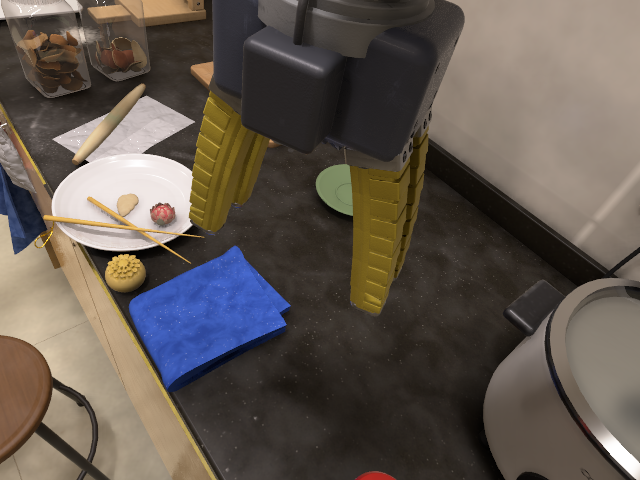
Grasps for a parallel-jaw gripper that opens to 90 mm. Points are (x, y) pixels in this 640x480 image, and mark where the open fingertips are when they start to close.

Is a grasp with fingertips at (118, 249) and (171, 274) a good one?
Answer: No

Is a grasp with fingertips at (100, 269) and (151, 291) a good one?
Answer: Yes

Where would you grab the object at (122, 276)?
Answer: [[97, 286], [155, 272]]

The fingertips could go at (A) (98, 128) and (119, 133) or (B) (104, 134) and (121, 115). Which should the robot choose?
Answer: A

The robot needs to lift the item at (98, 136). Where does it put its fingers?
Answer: [[94, 122], [132, 127]]

